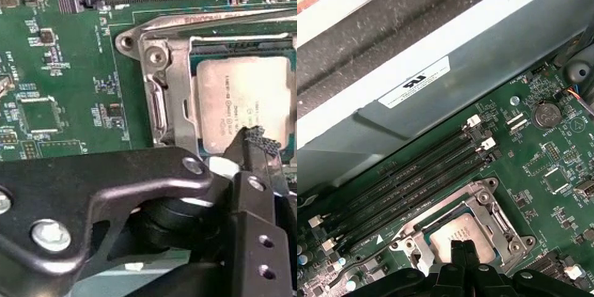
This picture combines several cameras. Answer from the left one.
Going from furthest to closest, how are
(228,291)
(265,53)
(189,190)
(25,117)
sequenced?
(25,117) > (265,53) > (189,190) > (228,291)

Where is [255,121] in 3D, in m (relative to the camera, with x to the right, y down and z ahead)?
(0.046, -0.012, 0.179)

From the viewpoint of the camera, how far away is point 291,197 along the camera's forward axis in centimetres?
12.2

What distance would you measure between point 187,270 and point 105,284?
0.16m

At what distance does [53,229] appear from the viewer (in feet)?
0.25

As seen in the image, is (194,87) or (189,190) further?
(194,87)

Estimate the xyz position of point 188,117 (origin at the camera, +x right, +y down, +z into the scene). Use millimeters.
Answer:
(18, -13, 186)

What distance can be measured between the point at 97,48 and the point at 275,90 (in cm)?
7.6

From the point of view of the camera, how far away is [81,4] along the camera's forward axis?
0.16 meters

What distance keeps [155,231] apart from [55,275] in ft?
0.14

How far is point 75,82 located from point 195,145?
0.06m

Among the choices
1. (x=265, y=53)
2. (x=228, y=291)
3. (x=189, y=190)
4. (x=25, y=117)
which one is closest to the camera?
(x=228, y=291)

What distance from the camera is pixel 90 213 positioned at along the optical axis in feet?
0.27

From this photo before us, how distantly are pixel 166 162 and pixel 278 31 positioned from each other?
0.09 m

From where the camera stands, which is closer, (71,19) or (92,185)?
(92,185)

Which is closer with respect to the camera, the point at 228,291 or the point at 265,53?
the point at 228,291

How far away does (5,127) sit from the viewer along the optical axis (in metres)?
0.21

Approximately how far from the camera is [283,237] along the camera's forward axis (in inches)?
3.69

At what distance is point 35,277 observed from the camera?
0.225 ft

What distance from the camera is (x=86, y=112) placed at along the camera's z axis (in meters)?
0.20

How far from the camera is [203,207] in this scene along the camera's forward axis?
0.11 metres

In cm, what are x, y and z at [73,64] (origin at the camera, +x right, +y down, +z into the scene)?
(-3.1, -3.5, 19.0)

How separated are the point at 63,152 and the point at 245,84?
93mm
